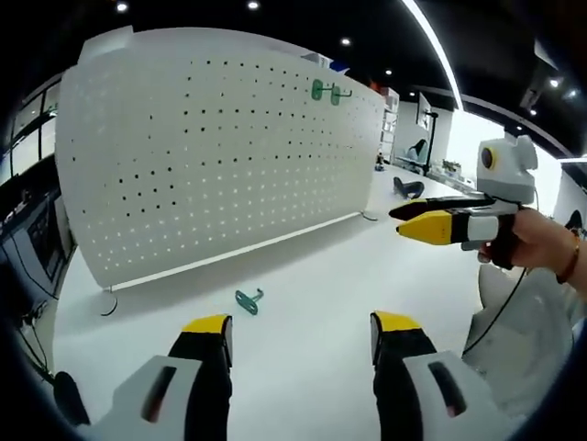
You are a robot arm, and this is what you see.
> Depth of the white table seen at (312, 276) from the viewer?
331 mm.
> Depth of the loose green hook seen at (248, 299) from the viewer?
246 mm.
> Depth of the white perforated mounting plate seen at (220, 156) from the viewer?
263 mm.
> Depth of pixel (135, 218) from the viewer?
210 mm.
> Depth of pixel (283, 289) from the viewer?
297 mm.
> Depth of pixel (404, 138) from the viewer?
4179 mm.
